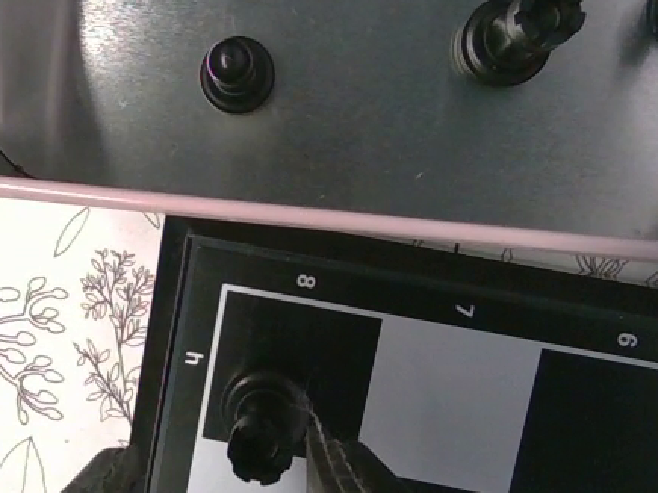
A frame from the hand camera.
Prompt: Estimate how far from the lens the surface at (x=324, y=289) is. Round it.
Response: 0.13 m.

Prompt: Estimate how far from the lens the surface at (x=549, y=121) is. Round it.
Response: 0.14 m.

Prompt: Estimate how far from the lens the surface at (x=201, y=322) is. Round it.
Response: 0.13 m.

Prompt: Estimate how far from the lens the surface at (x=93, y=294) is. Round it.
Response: 0.15 m.

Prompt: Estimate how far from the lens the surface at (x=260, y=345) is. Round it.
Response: 0.13 m.

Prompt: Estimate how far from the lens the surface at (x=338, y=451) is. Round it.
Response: 0.09 m.

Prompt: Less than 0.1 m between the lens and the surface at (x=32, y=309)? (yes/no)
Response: No.

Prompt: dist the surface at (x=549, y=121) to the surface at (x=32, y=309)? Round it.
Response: 0.12 m.

